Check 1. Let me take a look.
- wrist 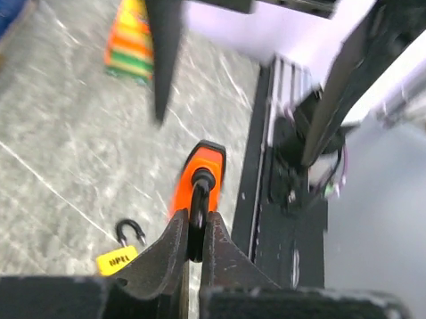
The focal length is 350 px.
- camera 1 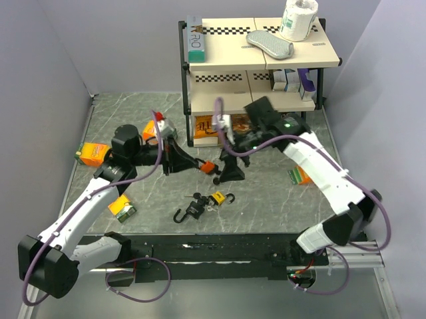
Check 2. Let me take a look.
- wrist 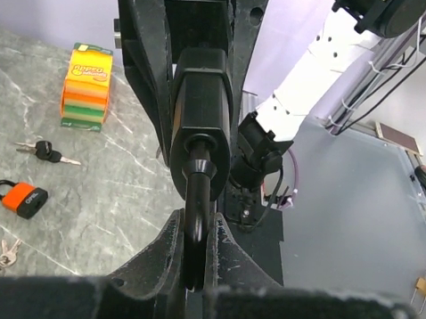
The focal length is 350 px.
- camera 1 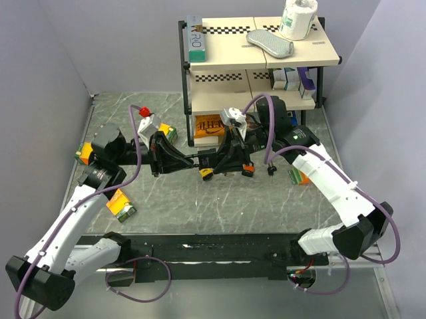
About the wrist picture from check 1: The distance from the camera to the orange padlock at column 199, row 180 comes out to 15.4 cm.
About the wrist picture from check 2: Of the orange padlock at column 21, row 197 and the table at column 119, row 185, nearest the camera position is the orange padlock.
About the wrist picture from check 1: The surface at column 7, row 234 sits 37.5 cm from the camera.
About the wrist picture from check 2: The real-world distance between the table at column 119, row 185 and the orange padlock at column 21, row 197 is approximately 14.5 cm.
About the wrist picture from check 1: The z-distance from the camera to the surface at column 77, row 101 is 51.1 cm.
